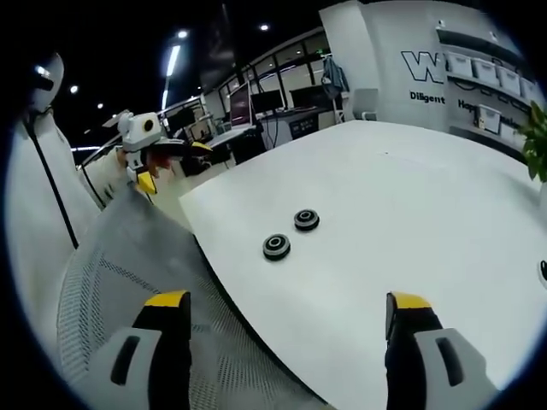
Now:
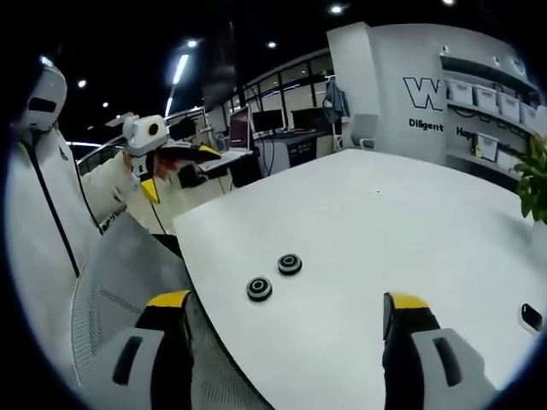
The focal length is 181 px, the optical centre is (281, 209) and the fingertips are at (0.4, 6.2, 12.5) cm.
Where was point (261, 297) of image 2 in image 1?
[278, 255]
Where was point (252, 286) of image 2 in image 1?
[269, 243]
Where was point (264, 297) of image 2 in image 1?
[282, 255]
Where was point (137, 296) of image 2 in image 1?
[139, 267]
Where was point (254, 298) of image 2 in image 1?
[271, 256]
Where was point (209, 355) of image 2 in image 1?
[224, 326]
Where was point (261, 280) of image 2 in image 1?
[278, 237]
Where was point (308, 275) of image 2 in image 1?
[324, 232]
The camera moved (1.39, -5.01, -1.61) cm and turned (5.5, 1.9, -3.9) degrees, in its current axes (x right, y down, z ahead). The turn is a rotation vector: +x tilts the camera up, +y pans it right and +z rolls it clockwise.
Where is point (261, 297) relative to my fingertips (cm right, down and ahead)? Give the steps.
Match in image 1: (278, 255)
Lens distortion: too large to triangulate
Depth by eye ~ 26.7 cm
Right of the camera ~ -3.3 cm
Down from the camera ~ 14.1 cm
Offset = (right, down, depth) - fingertips = (-3.3, 14.1, 26.7) - (0.4, 6.2, 12.5) = (-3.7, 7.9, 14.2) cm
Is that point where the fingertips would close? no
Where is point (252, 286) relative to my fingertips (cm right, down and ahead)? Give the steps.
Match in image 1: (269, 243)
Lens distortion: too large to triangulate
Depth by eye ~ 28.1 cm
Right of the camera ~ -4.9 cm
Down from the camera ~ 12.9 cm
Offset = (right, down, depth) - fingertips = (-4.9, 12.9, 28.1) - (0.4, 6.2, 12.5) = (-5.3, 6.7, 15.6) cm
Is that point where the fingertips would close? no
